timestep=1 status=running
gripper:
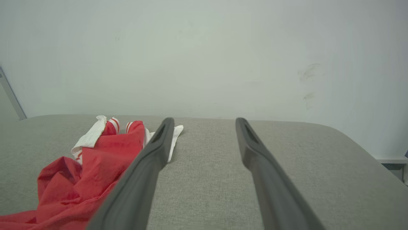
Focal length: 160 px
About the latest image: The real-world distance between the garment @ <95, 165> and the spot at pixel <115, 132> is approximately 14.2 centimeters.
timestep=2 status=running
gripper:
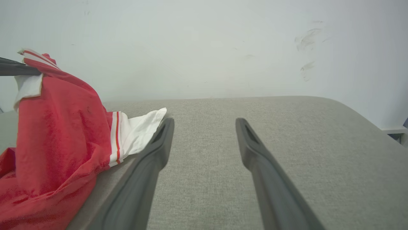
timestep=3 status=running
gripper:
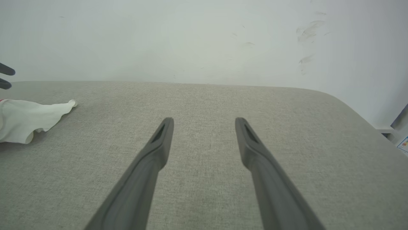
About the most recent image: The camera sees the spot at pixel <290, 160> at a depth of 20.7 centimeters.
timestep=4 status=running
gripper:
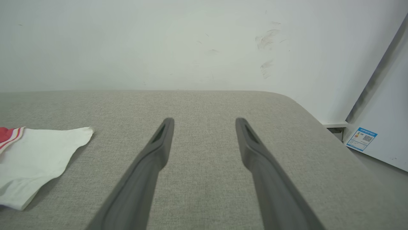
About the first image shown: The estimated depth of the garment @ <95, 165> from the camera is 20.9 centimeters.
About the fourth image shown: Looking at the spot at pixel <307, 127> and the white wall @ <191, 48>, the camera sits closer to the spot at pixel <307, 127>.
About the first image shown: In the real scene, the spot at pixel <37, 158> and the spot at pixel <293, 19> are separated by 80.8 centimeters, point to point.
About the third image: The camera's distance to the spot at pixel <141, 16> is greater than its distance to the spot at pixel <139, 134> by 26.3 centimeters.
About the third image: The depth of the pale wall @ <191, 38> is 53.0 centimeters.
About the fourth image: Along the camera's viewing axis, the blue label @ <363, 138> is 66.5 centimeters out.
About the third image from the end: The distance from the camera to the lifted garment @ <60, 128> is 19.6 centimeters.
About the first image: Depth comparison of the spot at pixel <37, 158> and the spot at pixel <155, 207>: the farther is the spot at pixel <37, 158>.
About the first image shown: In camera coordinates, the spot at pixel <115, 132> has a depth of 33.9 centimeters.
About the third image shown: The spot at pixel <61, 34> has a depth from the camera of 54.4 centimeters.
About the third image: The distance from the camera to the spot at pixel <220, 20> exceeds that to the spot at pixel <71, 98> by 16.0 centimeters.
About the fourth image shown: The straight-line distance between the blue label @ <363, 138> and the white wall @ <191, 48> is 85.0 centimeters.
